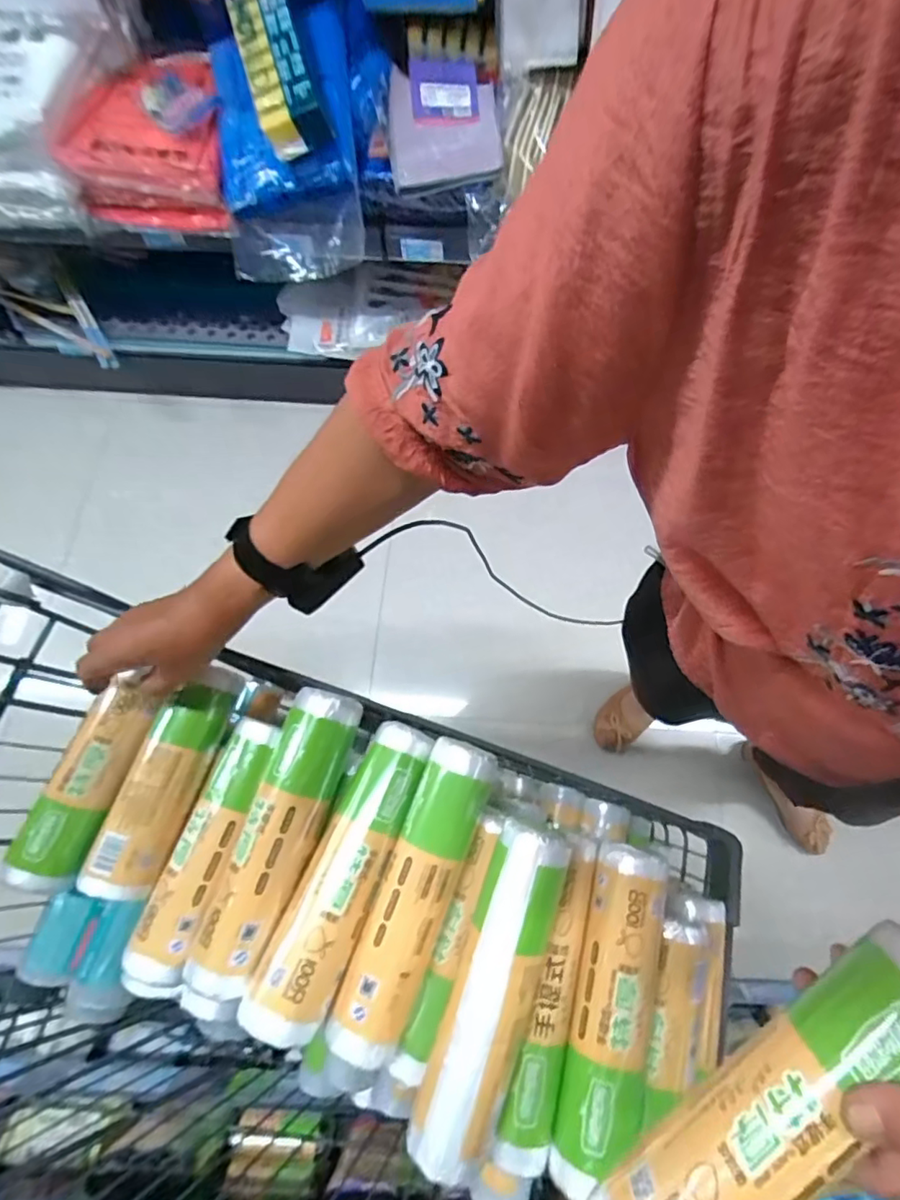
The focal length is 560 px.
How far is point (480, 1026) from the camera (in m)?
0.385
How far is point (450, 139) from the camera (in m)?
0.953
